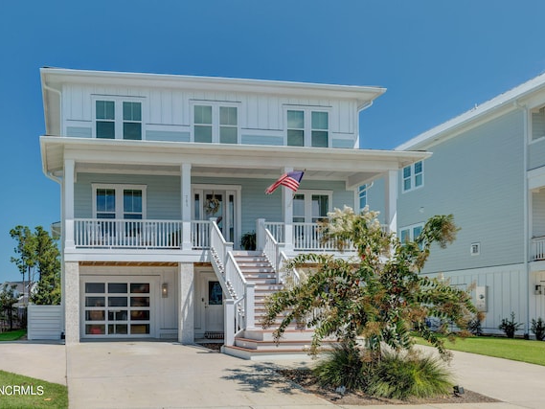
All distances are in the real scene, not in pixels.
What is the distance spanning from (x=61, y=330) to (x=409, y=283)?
1246 cm

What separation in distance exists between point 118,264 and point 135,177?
9.78 feet

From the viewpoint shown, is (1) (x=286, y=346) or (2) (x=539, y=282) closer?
(1) (x=286, y=346)

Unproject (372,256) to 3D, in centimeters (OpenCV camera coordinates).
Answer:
(162, 84, 988)

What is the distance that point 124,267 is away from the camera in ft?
64.1

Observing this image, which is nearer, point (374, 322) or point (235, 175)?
point (374, 322)

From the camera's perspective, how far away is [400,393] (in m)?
9.16

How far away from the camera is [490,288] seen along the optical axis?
22.7 metres

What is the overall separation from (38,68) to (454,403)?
1590 centimetres

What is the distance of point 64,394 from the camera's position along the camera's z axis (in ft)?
28.4

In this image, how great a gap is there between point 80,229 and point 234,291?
507 cm

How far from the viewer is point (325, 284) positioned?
968 cm

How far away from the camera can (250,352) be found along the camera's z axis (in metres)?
12.9

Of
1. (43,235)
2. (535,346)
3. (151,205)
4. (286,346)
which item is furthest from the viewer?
(43,235)

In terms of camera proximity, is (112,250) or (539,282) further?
(539,282)

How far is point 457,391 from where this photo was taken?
30.8 ft

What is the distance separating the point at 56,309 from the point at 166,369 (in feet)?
27.1

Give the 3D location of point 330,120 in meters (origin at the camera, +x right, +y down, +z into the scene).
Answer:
(2.01, -2.91, 20.94)

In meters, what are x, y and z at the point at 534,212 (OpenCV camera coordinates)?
(9.17, 0.27, 21.31)

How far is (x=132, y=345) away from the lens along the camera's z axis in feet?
53.4

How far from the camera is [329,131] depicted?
820 inches

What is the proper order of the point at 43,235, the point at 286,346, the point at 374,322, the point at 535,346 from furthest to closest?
the point at 43,235, the point at 535,346, the point at 286,346, the point at 374,322

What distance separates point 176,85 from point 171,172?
9.36 ft
